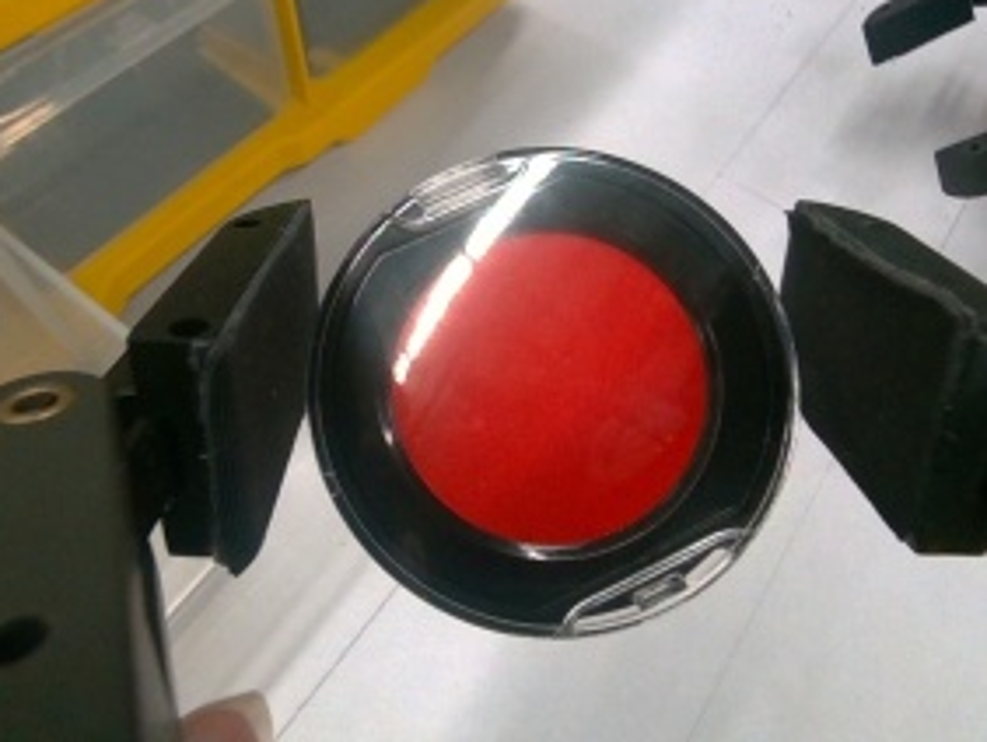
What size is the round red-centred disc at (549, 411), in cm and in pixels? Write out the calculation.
Real span ~ 3.6 cm
Edge pixels: (549, 232), (549, 544)
Span in pixels = 544 - 232 = 312 px
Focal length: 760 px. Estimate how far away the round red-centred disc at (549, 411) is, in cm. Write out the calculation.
Depth = focal length * real span / span in pixels = 760 * 3.6 / 312 = 8.8 cm
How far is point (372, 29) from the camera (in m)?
0.314
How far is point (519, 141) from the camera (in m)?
0.329
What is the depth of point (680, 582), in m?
0.084
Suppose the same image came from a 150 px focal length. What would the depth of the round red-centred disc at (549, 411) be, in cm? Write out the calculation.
Depth = focal length * real span / span in pixels = 150 * 3.6 / 312 = 1.7 cm
